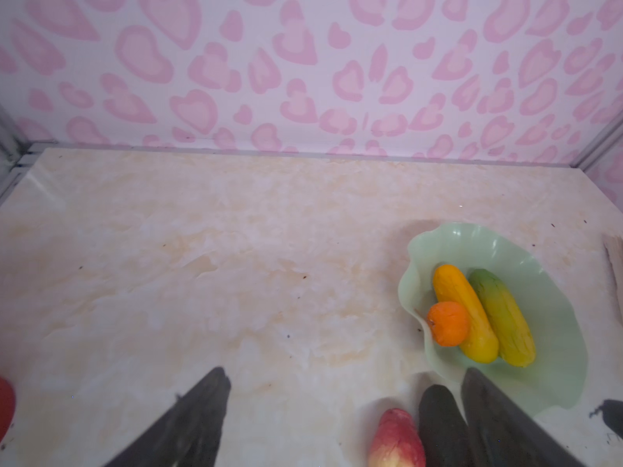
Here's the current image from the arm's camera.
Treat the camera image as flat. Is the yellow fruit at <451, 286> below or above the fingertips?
above
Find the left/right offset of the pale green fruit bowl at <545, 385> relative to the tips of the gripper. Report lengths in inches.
8.8 to the right
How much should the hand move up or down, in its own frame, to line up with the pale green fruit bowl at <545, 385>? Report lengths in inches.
7.1 down
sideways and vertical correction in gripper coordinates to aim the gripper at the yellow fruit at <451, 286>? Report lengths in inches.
5.7 to the right, then 4.9 down
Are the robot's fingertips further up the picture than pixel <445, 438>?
yes
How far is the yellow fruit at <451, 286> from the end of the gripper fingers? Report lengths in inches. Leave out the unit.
11.3
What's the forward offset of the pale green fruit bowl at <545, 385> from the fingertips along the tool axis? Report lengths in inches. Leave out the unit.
4.8
